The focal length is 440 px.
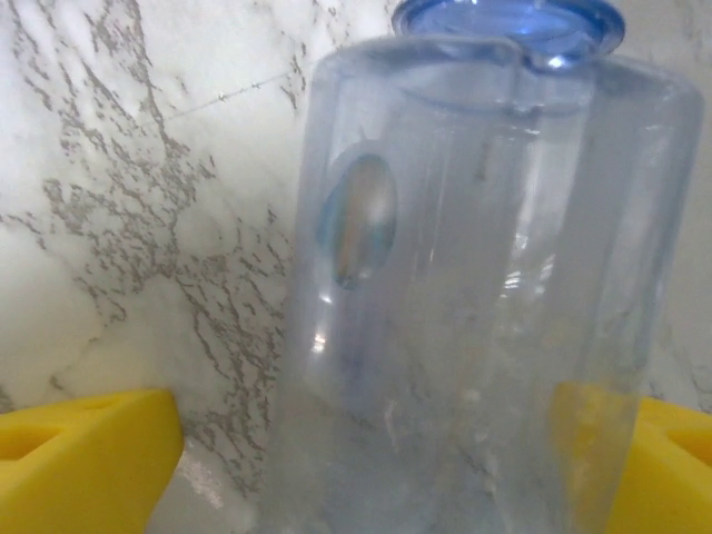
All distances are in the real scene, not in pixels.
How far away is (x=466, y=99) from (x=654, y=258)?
0.071 metres

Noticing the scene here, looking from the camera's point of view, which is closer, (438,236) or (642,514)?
(642,514)

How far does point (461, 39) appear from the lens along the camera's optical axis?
0.302 feet

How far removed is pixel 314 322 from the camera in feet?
0.295

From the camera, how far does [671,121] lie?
0.112 m

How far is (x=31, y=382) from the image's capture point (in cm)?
7.9

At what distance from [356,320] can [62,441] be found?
0.175 feet

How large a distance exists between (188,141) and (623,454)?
3.59 inches

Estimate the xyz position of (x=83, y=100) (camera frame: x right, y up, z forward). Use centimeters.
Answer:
(-4.6, 2.8, 7.3)

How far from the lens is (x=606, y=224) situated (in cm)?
10.6

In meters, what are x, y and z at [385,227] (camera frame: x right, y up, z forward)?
(0.006, 0.008, 0.090)

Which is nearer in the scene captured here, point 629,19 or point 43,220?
point 43,220

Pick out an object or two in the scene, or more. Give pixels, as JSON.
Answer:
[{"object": "clear bottle", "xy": [478, 279]}]

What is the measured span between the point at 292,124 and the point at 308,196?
0.014 m

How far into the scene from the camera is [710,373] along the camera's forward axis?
14.4cm

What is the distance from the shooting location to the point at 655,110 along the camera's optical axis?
110 mm

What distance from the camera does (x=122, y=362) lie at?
0.274ft

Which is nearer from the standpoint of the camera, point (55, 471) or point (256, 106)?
point (55, 471)
